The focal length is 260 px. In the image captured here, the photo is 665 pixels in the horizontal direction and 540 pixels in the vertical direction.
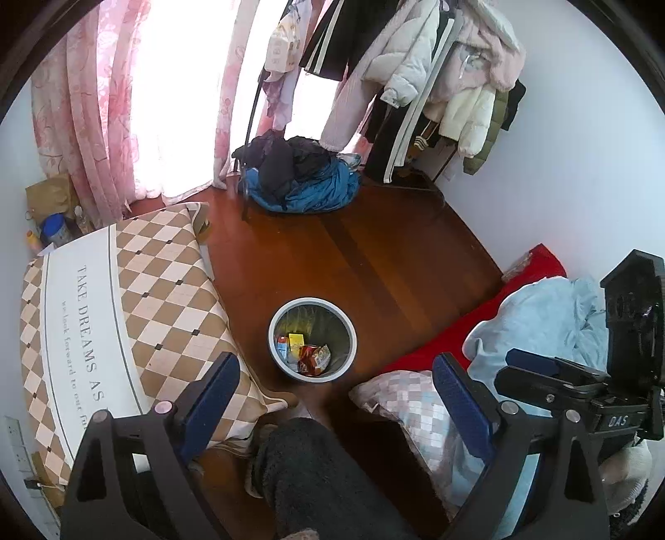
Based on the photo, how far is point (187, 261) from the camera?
0.493m

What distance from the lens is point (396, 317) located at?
3.775 ft

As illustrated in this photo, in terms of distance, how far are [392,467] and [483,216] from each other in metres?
1.690

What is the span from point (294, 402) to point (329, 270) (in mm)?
749

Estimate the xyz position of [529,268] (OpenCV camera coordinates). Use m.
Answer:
(1.170, -0.079, 1.212)

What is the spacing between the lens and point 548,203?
3.757ft

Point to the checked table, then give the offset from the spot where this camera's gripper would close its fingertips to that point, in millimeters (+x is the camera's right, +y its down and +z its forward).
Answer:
(157, 290), offset (-365, -16, 304)

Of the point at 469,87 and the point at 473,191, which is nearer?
the point at 469,87

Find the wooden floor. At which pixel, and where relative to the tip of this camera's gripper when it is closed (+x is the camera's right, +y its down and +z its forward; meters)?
(373, 256), offset (0.200, -0.162, 1.173)

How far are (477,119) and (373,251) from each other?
0.898 meters

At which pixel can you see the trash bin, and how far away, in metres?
(313, 339), 0.871 metres

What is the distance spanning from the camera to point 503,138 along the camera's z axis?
4.072 feet

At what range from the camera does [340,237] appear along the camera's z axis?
1.300m

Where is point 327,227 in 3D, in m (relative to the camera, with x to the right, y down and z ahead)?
(-0.040, -0.281, 1.311)

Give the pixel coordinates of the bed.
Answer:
[535, 315]

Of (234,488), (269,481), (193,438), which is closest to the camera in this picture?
(193,438)

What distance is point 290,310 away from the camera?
719mm

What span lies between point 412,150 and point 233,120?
97.1 centimetres

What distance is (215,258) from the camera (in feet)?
3.295

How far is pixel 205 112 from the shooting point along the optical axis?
2.633ft
